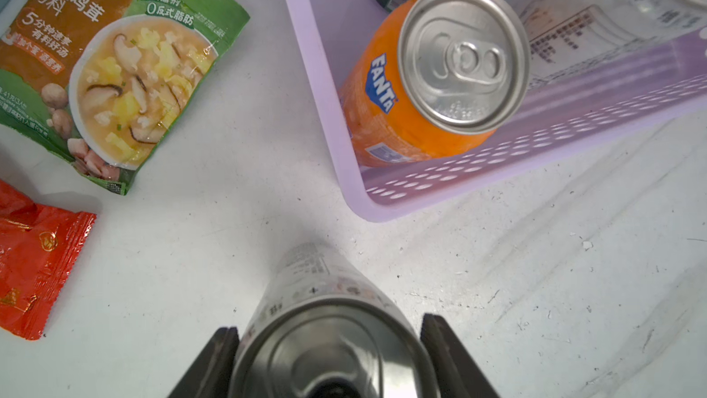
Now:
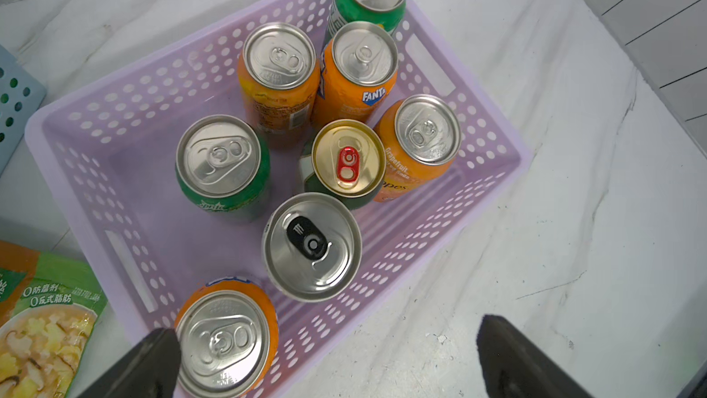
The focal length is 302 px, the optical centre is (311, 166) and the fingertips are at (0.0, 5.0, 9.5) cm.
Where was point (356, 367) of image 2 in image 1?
[483, 234]
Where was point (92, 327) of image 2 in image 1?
[210, 67]
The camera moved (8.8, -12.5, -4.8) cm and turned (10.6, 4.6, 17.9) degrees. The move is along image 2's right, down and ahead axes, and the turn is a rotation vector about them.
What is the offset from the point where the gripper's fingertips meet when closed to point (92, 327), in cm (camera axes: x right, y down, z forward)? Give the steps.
In image 1: (210, 67)
Lens distortion: small, but non-square pixels can throw off triangulation
Estimated depth ≈ 25.0 cm
Right of the camera ≈ -18.2 cm
Down from the camera ≈ 12.5 cm
Offset = (right, down, depth) − fingertips = (-18.2, 12.5, 25.0) − (0.0, 5.0, 9.5) = (-18.2, 7.5, 15.5) cm
Between the fingers? no
